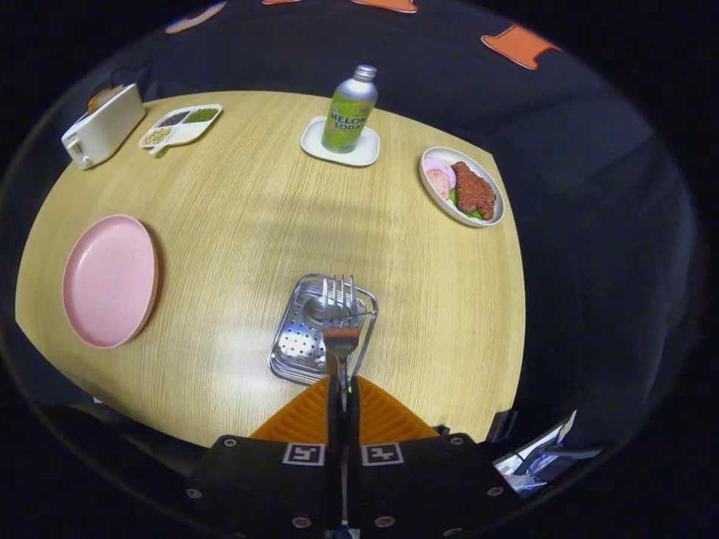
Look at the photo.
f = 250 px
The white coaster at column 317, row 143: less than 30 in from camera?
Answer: Yes.
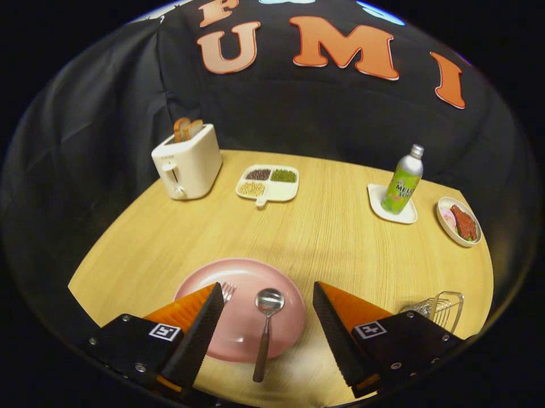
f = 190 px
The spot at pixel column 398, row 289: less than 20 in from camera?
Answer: Yes.
